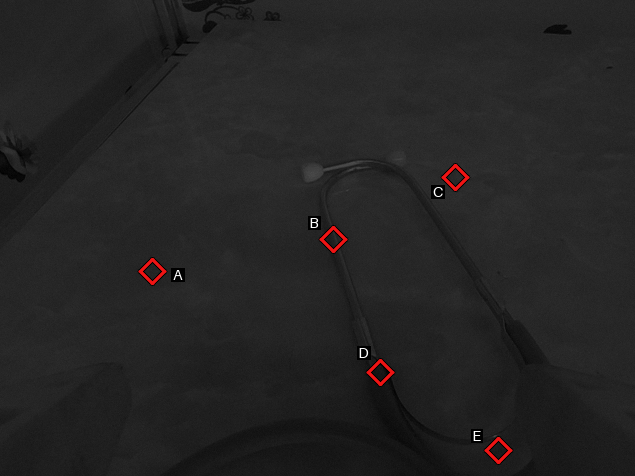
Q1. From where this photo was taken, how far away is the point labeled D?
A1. 0.159 meters.

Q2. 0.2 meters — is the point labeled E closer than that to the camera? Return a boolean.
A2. True

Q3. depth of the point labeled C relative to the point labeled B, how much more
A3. 0.032 meters.

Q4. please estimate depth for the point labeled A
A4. 0.206 meters.

